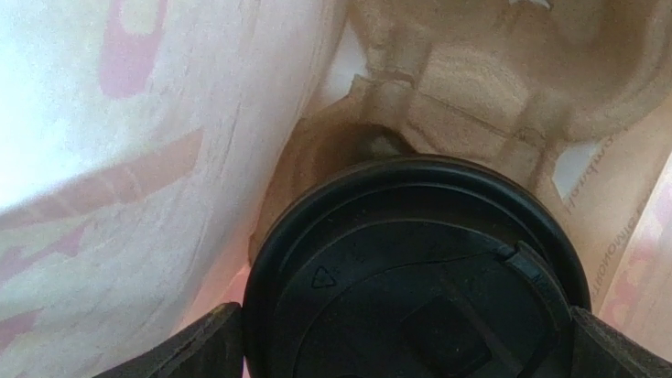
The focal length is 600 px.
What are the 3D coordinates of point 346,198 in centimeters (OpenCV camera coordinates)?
(0.3, 0.2, 13.3)

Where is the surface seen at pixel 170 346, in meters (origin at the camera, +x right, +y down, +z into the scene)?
(-0.032, 0.030, 0.117)

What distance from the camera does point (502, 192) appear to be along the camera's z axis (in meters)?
0.130

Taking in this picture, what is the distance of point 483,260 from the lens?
0.406 ft

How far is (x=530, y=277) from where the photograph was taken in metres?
0.123

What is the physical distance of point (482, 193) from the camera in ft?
0.434

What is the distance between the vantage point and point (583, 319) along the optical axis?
4.97 inches

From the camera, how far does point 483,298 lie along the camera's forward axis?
126 millimetres

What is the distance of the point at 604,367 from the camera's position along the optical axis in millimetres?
109

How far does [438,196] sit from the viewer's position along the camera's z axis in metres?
0.130

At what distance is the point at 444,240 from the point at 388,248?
0.039 ft

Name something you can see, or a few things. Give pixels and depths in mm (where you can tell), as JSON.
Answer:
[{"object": "moulded pulp carrier", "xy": [503, 39]}, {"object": "takeout coffee", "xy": [394, 232], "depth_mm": 124}]

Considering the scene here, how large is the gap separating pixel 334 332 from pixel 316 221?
25 millimetres

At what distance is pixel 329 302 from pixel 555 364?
54 millimetres
